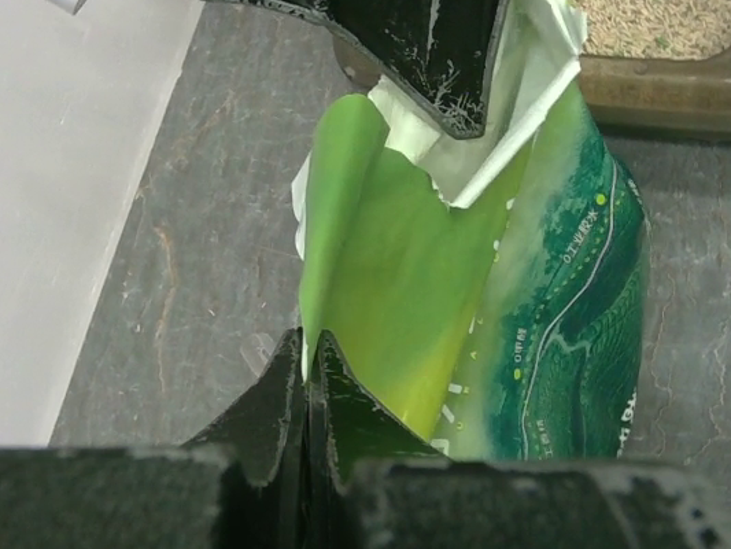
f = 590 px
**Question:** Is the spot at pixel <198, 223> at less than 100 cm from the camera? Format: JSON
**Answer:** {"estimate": true}

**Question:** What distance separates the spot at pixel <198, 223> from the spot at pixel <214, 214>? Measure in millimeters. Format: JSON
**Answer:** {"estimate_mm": 24}

